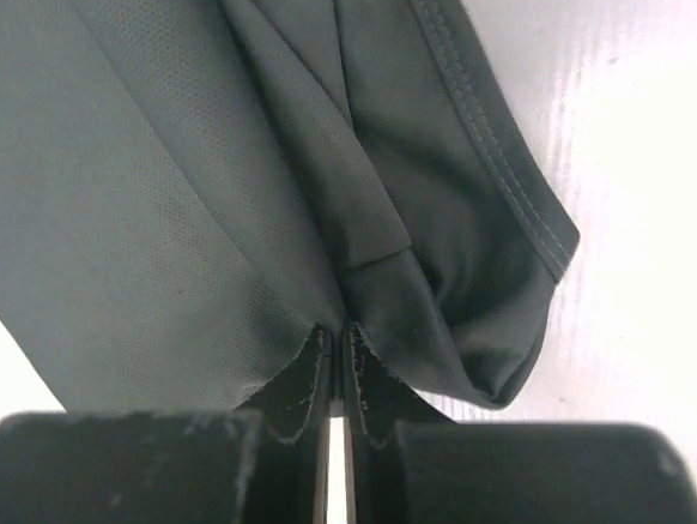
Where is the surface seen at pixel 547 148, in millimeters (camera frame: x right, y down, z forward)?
(59, -34, 139)

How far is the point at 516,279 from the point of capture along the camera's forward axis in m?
0.143

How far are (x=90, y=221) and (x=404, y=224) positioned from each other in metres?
0.124

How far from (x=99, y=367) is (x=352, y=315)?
0.415ft

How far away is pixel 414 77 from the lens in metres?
0.135

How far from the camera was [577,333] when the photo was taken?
6.00 inches

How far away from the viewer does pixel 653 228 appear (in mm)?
137

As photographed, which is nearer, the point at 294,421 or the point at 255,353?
the point at 294,421

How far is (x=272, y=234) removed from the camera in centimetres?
14.0

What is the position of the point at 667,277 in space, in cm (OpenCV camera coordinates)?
(9.6, 0.5, 14.0)

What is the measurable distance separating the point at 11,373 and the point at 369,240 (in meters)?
0.223

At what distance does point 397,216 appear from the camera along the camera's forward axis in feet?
0.477

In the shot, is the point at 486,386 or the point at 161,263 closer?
the point at 486,386

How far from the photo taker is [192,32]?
13.1 centimetres

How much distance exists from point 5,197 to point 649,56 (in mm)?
234

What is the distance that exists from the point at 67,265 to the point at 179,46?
112mm

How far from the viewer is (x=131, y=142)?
166 millimetres

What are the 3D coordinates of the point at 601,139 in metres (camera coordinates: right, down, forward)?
(0.072, -0.035, 0.134)

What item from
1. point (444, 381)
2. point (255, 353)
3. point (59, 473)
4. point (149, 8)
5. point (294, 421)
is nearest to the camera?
point (59, 473)

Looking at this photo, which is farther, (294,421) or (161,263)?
(161,263)

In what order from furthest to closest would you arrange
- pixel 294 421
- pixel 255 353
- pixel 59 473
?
pixel 255 353 > pixel 294 421 > pixel 59 473

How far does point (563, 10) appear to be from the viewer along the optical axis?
0.128 metres
